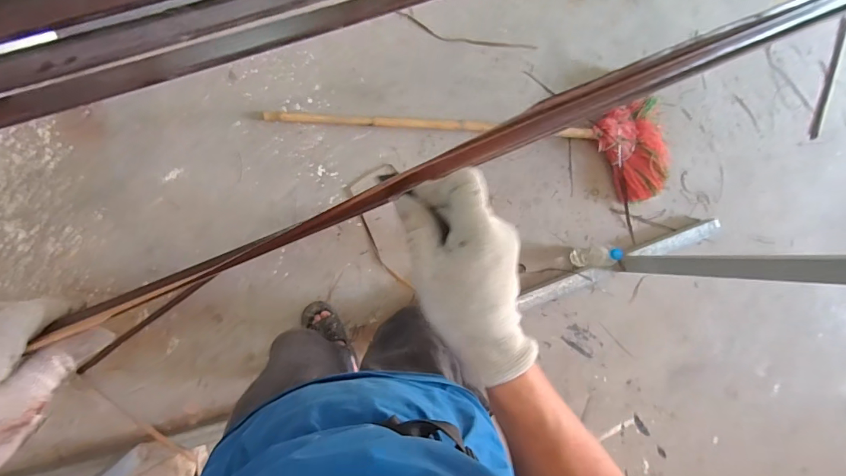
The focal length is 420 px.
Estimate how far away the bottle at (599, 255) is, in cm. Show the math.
Edge pixels: (568, 257), (624, 256)
Real size ≈ 17.3 cm
Size in the image = √((624 - 568)² + (257 - 256)²) = 56 px
Distance = focal length · real size / size in the image = 420 · 17.3 / 56 = 129.8 cm
